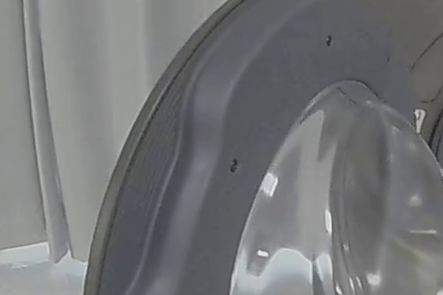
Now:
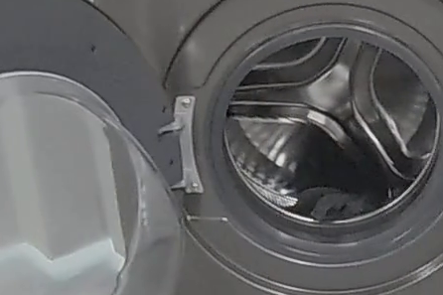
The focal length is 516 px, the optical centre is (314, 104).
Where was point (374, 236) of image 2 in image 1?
out of view
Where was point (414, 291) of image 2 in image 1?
out of view
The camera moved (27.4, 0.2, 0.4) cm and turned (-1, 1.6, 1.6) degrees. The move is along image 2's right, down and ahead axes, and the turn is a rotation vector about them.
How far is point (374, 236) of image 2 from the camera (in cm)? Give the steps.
In image 1: out of view, so can't triangulate
Depth by eye: about 69.4 cm
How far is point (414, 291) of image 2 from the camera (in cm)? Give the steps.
In image 1: out of view, so can't triangulate
Depth by eye: about 70.8 cm
